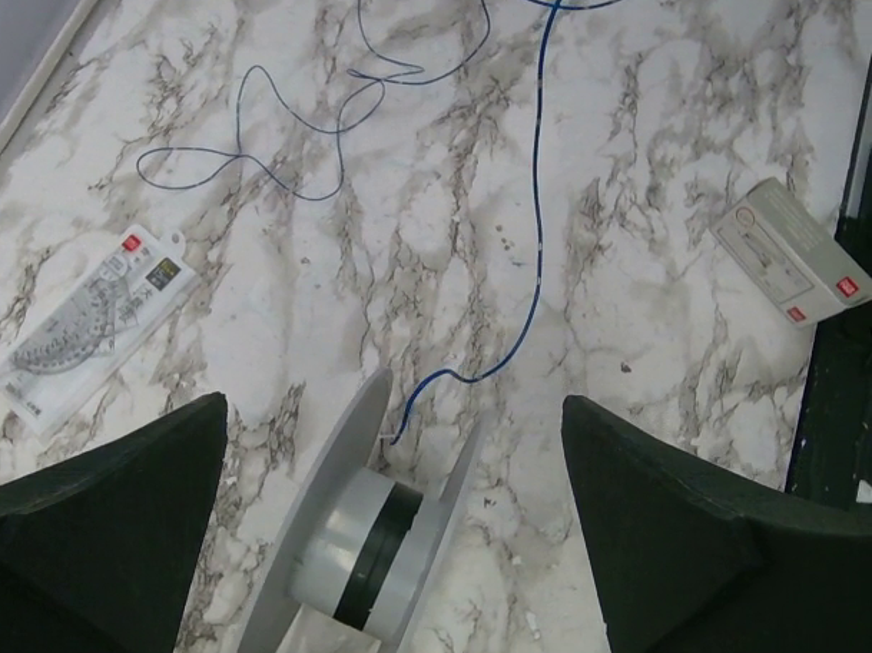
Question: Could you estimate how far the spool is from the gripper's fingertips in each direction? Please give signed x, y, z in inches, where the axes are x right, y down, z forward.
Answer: (-0.9, 3.4, 5.3)

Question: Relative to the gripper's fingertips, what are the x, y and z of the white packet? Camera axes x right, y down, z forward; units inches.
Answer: (-11.4, 0.3, 11.8)

